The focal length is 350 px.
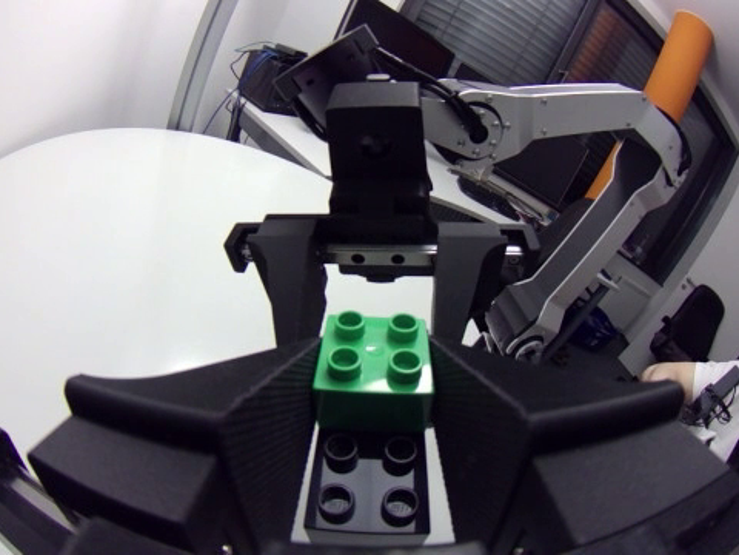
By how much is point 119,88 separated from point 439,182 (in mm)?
1192

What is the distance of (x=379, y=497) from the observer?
7.9 cm

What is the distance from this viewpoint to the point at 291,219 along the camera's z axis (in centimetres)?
17.0

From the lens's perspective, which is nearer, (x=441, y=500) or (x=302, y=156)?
(x=441, y=500)

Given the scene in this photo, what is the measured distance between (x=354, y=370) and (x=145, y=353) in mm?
317

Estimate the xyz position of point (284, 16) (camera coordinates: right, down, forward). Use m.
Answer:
(-0.470, -1.395, 1.462)

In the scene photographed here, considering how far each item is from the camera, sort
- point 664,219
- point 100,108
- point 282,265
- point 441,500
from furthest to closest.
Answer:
point 664,219, point 100,108, point 441,500, point 282,265

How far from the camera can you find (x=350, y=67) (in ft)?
0.60

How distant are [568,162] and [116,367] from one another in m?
2.01

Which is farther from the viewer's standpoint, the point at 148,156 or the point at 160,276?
the point at 148,156

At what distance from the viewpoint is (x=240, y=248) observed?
0.587ft

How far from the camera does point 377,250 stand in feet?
0.56

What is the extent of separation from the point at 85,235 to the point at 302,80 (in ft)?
1.30

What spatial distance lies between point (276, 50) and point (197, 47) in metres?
0.49

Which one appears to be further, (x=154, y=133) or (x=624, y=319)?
(x=624, y=319)

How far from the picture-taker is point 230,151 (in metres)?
0.75

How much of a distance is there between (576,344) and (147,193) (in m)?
2.65

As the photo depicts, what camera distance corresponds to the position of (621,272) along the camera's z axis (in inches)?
94.54

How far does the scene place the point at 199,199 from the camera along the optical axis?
1.796 feet

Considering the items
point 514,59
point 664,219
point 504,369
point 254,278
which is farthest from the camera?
point 664,219

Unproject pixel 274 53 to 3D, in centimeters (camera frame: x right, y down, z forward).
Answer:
(-33.8, -78.2, 101.7)

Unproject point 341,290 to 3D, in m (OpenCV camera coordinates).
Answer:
(-0.044, 0.020, 0.537)

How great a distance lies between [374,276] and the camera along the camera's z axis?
7.50 inches
